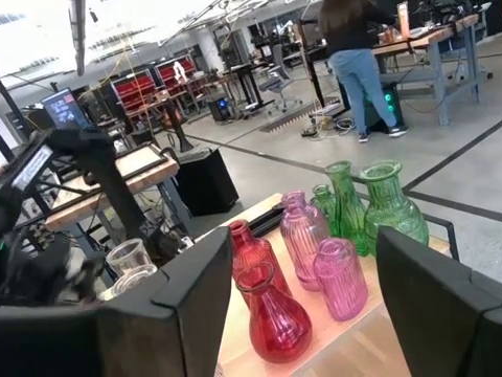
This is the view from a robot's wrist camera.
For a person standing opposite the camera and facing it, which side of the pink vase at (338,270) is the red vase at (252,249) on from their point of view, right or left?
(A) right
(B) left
A
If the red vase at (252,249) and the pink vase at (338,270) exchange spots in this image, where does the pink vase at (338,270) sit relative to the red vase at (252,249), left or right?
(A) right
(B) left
B
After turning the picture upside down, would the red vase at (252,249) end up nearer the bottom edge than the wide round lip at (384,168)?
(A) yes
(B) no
B
